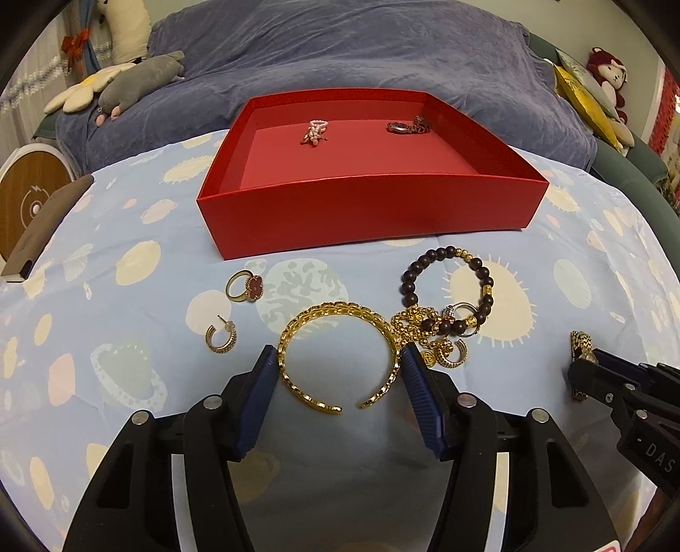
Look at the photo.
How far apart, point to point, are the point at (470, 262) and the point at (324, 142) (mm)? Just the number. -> 204
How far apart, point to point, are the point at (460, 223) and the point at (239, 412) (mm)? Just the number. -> 171
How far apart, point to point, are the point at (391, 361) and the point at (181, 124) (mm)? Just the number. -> 879
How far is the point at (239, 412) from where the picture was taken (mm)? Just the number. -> 71
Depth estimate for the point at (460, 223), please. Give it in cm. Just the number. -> 16.7
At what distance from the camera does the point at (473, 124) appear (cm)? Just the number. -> 21.2
